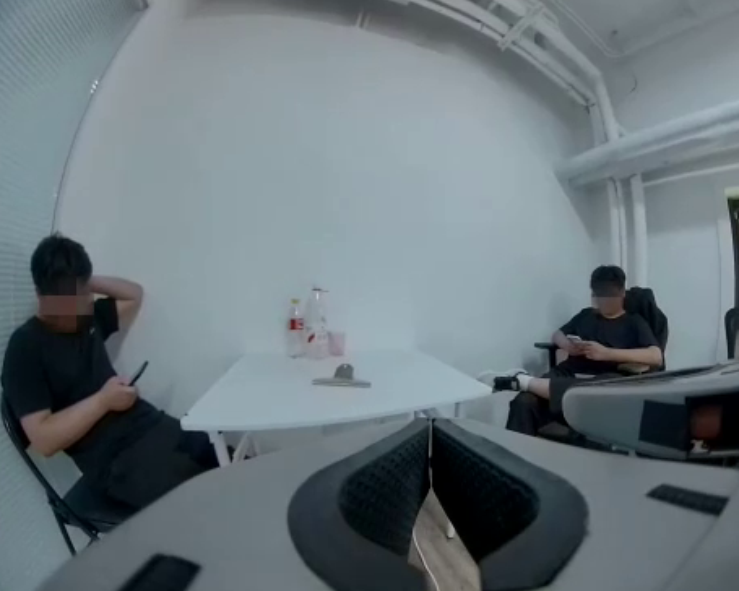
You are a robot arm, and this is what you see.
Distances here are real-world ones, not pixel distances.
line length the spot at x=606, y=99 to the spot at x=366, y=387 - 2.45 metres
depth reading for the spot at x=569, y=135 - 1.55 metres
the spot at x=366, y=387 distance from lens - 0.73 metres
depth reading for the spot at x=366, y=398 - 0.66 metres
